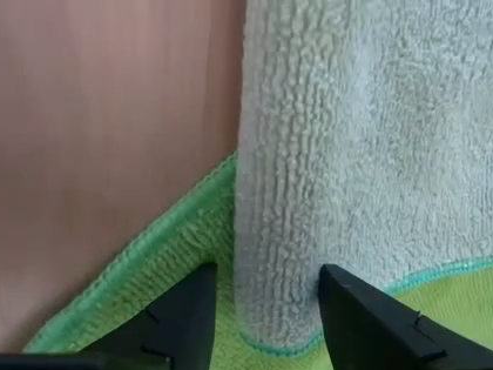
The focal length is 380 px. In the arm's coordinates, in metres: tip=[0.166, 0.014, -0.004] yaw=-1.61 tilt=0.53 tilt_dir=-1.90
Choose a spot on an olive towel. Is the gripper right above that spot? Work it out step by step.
Olive towel: pixel (410, 153)
Where the gripper would land: (272, 281)
Gap right in the picture ≈ 0.054 m
Gap up in the picture ≈ 0.028 m
Picture right, in the arm's axes = (cos(yaw), sin(yaw)) = (cos(-1.61), sin(-1.61)) = (-0.039, -0.999)
Picture up, in the arm's axes = (-sin(yaw), cos(yaw)) = (0.999, -0.039)
Move = gap right · picture right + gap up · picture up = 0.054 · (-0.039, -0.999) + 0.028 · (0.999, -0.039) = (0.026, -0.055) m
New position = tip + move = (0.166, 0.014) + (0.026, -0.055) = (0.192, -0.041) m
Length of the move = √(0.026² + (-0.055)²) = 0.061 m
Lined up (within 0.02 m)? 0.061 ≥ 0.02, so no
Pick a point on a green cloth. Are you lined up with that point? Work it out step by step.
Green cloth: pixel (479, 311)
Where the gripper would land: (272, 281)
Gap right in the picture ≈ 0.129 m
Gap up in the picture ≈ -0.067 m
Picture right, in the arm's axes = (cos(yaw), sin(yaw)) = (cos(-1.61), sin(-1.61)) = (-0.039, -0.999)
Picture up, in the arm's axes = (-sin(yaw), cos(yaw)) = (0.999, -0.039)
Move = gap right · picture right + gap up · picture up = 0.129 · (-0.039, -0.999) + (-0.067) · (0.999, -0.039) = (-0.072, -0.126) m
New position = tip + move = (0.166, 0.014) + (-0.072, -0.126) = (0.094, -0.112) m
Length of the move = √((-0.072)² + (-0.126)²) = 0.145 m
Lined up (within 0.02 m)? 0.145 ≥ 0.02, so no
